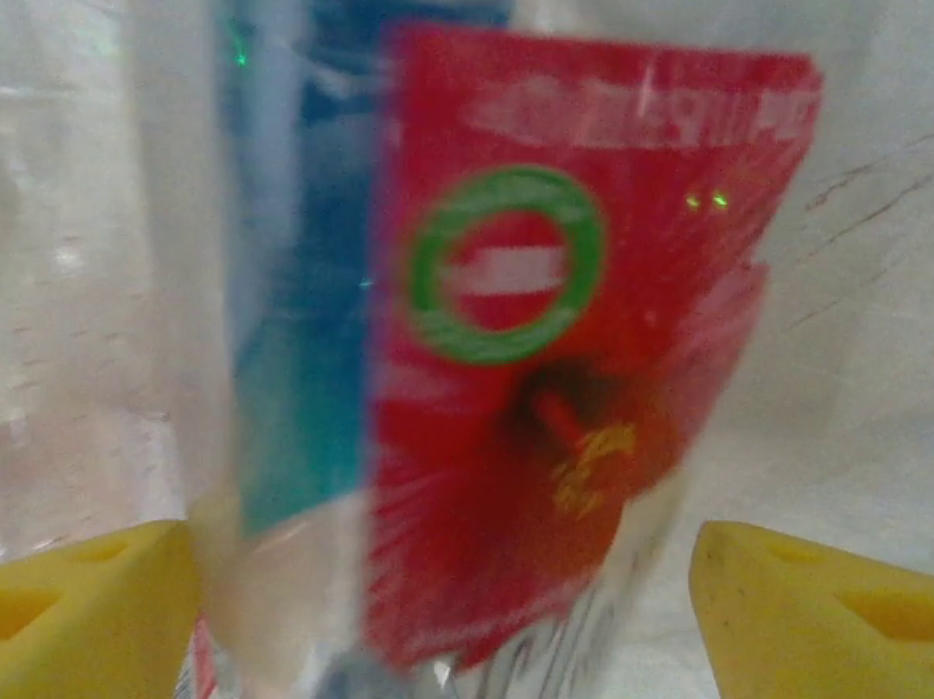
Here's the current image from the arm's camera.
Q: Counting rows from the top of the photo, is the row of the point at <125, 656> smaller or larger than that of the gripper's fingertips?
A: larger
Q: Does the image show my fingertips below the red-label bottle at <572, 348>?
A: yes
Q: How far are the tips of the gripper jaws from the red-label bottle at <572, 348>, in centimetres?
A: approximately 4.2 centimetres
